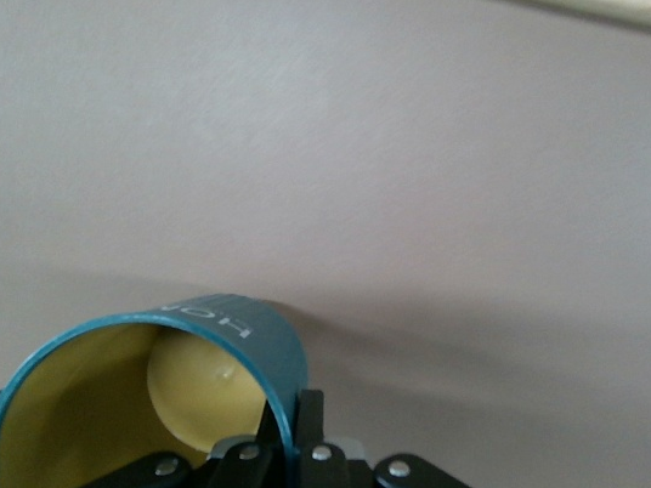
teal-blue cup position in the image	x=182, y=368
